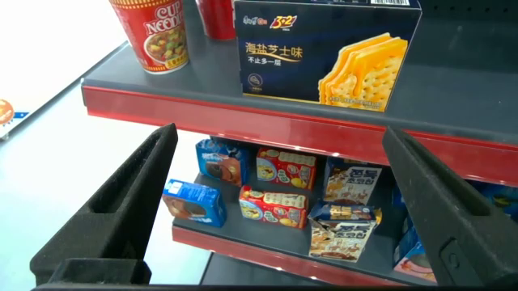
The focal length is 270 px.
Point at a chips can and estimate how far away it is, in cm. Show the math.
Pixel: (150, 17)
Edges: (128, 37), (184, 31)
Size in the image = √((184 − 128)² + (37 − 31)²) = 56 px
True size ≈ 6.6 cm
Distance = focal length × true size ÷ size in the image = 270 × 6.6 ÷ 56 = 31.8 cm
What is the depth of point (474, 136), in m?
0.243
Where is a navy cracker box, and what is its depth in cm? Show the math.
Pixel: (324, 48)
Edges: (239, 55), (405, 55)
Size in the image = 405 − 239 = 166 px
True size ≈ 15.4 cm
Distance = focal length × true size ÷ size in the image = 270 × 15.4 ÷ 166 = 25.0 cm
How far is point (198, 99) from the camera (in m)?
0.308
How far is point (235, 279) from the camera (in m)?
0.869
